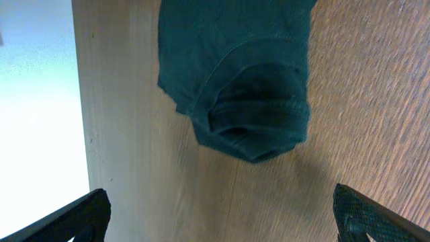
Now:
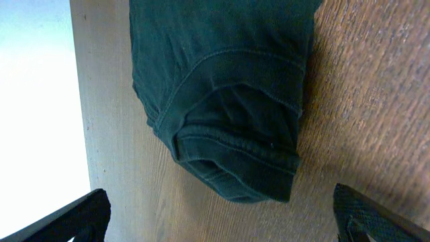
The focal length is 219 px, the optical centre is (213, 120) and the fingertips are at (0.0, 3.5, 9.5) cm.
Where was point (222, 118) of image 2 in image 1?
[248, 91]
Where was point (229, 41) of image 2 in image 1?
[255, 32]
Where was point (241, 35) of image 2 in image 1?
[264, 27]
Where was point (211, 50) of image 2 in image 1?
[240, 41]
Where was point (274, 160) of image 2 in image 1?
[296, 106]
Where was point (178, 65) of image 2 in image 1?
[210, 57]
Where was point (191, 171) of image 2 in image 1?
[219, 145]
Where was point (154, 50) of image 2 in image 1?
[186, 49]
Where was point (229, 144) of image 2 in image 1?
[258, 106]
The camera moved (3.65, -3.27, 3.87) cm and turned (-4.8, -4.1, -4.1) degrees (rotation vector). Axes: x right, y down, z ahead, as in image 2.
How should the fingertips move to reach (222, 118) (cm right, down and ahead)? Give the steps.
Match in image 1: (248, 91)
Lens distortion: small
Corrected for the turn = (248, 91) rotated by (4.8, 4.1, 4.1) degrees = (268, 75)
Shift in x = 268 − 222 = 46 px
Pixels from centre = 268 − 213 = 55 px
Depth = (focal length × move right − pixels from centre × move ahead) ÷ shift = (219 × 3.65 − 55 × 3.87) ÷ 46 = (799.35 − 212.85) ÷ 46 = 586.5 ÷ 46 = 12.8 cm
Right of the camera = (x − centre x) × depth ÷ focal length = (222 − 213) × 12.8 ÷ 219 = 0.5 cm
Down from the camera = (y − centre y) × depth ÷ focal length = (118 − 120) × 12.8 ÷ 219 = -0.1 cm
From the fingertips = (right, down, depth) − fingertips = (0.5, -0.1, 12.8) − (0.0, 3.5, 9.5) = (0.5, -3.6, 3.3) cm
Between the fingers? no
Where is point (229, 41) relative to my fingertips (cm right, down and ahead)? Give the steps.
Match in image 1: (255, 32)
Lens distortion: small
Corrected for the turn = (255, 32) rotated by (4.8, 4.1, 4.1) degrees = (281, 12)
Shift in x = 281 − 229 = 52 px
Pixels from centre = 281 − 213 = 68 px
Depth = (focal length × move right − pixels from centre × move ahead) ÷ shift = (219 × 3.65 − 68 × 3.87) ÷ 52 = (799.35 − 263.16) ÷ 52 = 536.19 ÷ 52 = 10.3 cm
Right of the camera = (x − centre x) × depth ÷ focal length = (229 − 213) × 10.3 ÷ 219 = 0.8 cm
Down from the camera = (y − centre y) × depth ÷ focal length = (41 − 120) × 10.3 ÷ 219 = -3.7 cm
From the fingertips = (right, down, depth) − fingertips = (0.8, -3.7, 10.3) − (0.0, 3.5, 9.5) = (0.8, -7.2, 0.8) cm
Between the fingers? no
